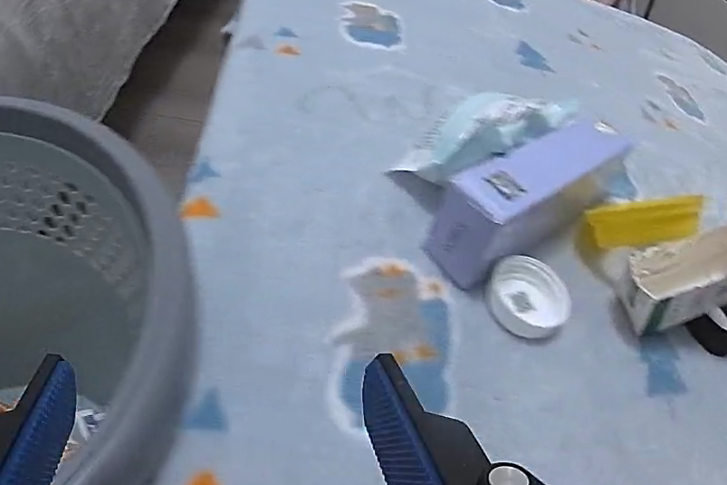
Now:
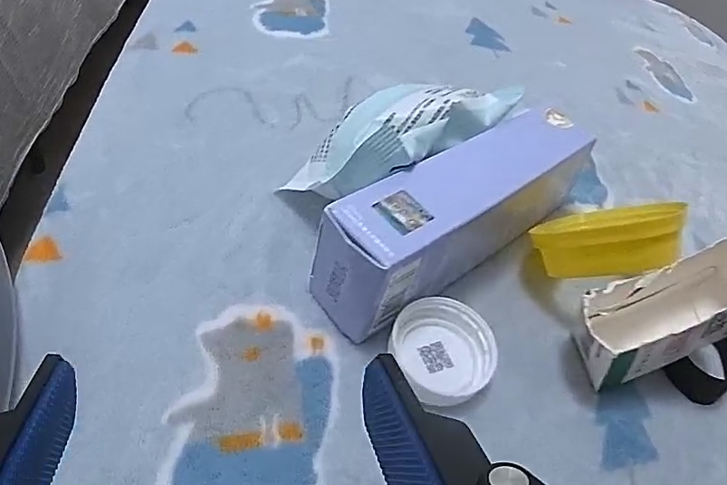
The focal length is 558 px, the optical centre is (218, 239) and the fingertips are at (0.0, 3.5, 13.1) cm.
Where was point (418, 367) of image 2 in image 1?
[510, 308]
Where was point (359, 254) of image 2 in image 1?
[479, 212]
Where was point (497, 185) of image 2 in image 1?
[564, 172]
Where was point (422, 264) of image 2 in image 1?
[517, 226]
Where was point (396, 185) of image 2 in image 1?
[496, 166]
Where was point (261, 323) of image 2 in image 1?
[391, 271]
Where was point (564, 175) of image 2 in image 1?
[603, 175]
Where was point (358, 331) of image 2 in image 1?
[466, 279]
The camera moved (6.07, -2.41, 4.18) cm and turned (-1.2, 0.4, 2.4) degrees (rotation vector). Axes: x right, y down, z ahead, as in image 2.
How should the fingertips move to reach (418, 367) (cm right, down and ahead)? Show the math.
In image 1: (510, 308)
Lens distortion: too large to triangulate
Depth ~ 18.5 cm
Right of the camera ~ 7.1 cm
Down from the camera ~ 4.5 cm
From the fingertips = (right, down, depth) - fingertips = (7.1, 4.5, 18.5) - (0.0, 3.5, 13.1) = (7.1, 1.0, 5.4) cm
Is that point where the fingertips would close? no
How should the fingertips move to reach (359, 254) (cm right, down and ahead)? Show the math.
In image 1: (479, 212)
Lens distortion: too large to triangulate
Depth ~ 16.8 cm
Right of the camera ~ 4.4 cm
Down from the camera ~ 0.4 cm
From the fingertips = (right, down, depth) - fingertips = (4.4, 0.4, 16.8) - (0.0, 3.5, 13.1) = (4.4, -3.1, 3.7) cm
Is that point where the fingertips would close? no
